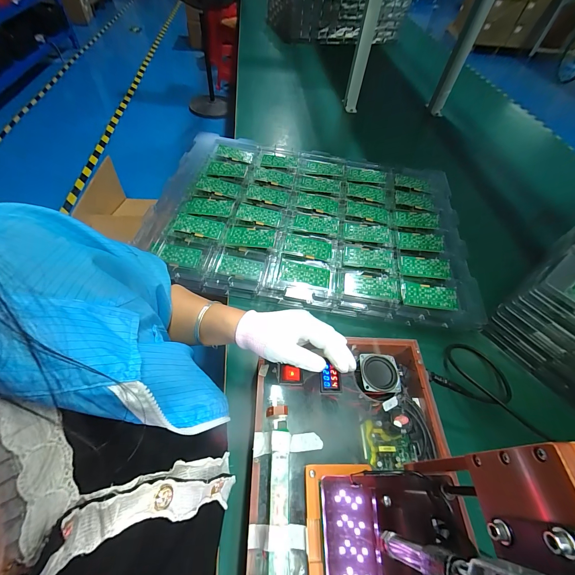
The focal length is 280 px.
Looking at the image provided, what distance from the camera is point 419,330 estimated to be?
0.511m

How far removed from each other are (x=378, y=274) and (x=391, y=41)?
5.344ft

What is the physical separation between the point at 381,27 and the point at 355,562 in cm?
193.9

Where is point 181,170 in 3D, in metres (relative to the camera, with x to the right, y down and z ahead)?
(-0.255, -0.280, 0.663)

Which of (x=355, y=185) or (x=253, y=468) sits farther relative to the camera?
(x=355, y=185)

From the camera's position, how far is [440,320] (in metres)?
0.489

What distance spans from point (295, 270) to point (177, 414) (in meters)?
0.330

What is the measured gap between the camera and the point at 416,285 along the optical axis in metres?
0.518

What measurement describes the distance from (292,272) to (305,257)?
1.90 inches

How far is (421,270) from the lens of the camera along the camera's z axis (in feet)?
1.765

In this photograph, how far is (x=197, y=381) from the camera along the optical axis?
27.9 cm

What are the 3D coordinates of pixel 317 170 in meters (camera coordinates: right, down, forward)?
(0.074, -0.293, 0.693)

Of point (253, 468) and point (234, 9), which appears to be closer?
point (253, 468)

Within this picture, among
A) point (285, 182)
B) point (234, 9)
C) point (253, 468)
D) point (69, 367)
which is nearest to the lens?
point (69, 367)

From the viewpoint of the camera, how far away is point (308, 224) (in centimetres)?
59.1

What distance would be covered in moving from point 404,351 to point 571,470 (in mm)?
278

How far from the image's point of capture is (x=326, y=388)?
363 millimetres

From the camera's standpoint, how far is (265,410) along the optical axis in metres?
0.343

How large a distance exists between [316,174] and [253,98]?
71.4 cm

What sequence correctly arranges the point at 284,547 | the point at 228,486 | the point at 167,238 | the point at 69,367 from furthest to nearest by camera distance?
the point at 167,238 > the point at 228,486 > the point at 284,547 > the point at 69,367

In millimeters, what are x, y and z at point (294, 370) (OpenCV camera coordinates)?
(9, 111, 370)

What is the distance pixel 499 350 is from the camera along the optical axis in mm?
520

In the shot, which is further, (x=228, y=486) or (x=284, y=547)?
(x=228, y=486)
